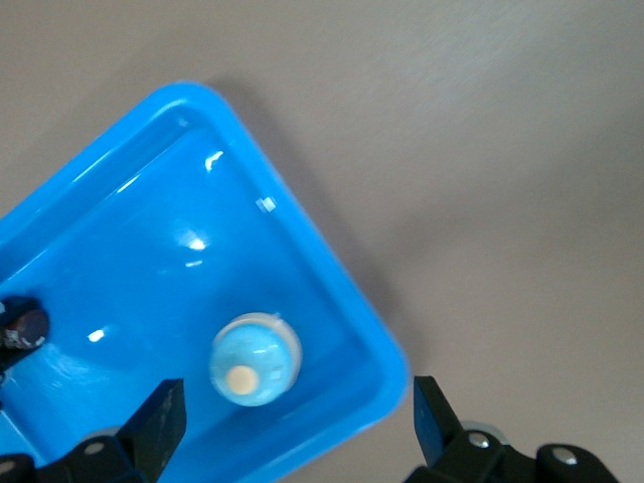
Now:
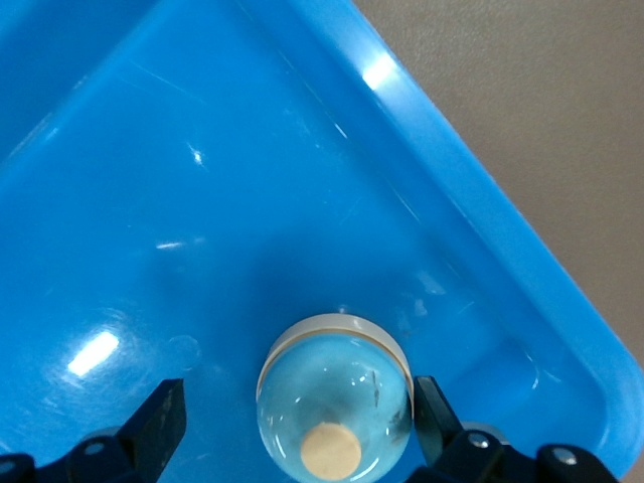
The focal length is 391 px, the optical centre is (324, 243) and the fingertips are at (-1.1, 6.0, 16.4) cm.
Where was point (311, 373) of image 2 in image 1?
[238, 342]
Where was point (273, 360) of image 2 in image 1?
[222, 335]
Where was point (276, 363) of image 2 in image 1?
[223, 337]
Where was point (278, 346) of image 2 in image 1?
[225, 328]
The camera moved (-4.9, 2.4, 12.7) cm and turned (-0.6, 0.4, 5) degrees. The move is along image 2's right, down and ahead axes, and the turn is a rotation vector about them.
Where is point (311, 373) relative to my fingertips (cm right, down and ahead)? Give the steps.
In image 1: (238, 342)
Lens distortion: small
Without the rotation = (238, 342) rotated by (0.6, -0.4, -5) degrees = (244, 345)
Parallax in x = 244 - 311 = -67 px
Pixels from centre = 244 - 324 = -80 px
Depth = (focal length × move right - pixels from centre × move ahead) / parallax = (391 × (-4.9) - (-80) × 12.7) / (-67) = (-1915.9 - (-1016)) / (-67) = -899.9 / (-67) = 13.4 cm
Right of the camera = (x - centre x) × depth / focal length = (311 - 324) × 13.4 / 391 = -0.4 cm
Down from the camera = (y - centre y) × depth / focal length = (373 - 243) × 13.4 / 391 = 4.5 cm
Offset = (right, down, depth) - fingertips = (-0.4, 4.5, 13.4) - (-1.1, 6.0, 16.4) = (0.7, -1.5, -3.0) cm
Would the fingertips close on that exact spot? no
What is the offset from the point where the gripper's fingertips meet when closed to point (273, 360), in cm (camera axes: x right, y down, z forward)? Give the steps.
In image 1: (222, 335)
Lens distortion: small
Without the rotation = (222, 335) rotated by (0.6, -0.4, -5) degrees = (228, 339)
Parallax in x = 228 - 273 = -45 px
Pixels from centre = 228 - 324 = -96 px
Depth = (focal length × move right - pixels from centre × move ahead) / parallax = (391 × (-4.9) - (-96) × 12.7) / (-45) = (-1915.9 - (-1219.2)) / (-45) = -696.7 / (-45) = 15.5 cm
Right of the camera = (x - centre x) × depth / focal length = (273 - 324) × 15.5 / 391 = -2.0 cm
Down from the camera = (y - centre y) × depth / focal length = (360 - 243) × 15.5 / 391 = 4.6 cm
Offset = (right, down, depth) - fingertips = (-2.0, 4.6, 15.5) - (-1.1, 6.0, 16.4) = (-0.9, -1.4, -0.9) cm
Would the fingertips close on that exact spot? maybe
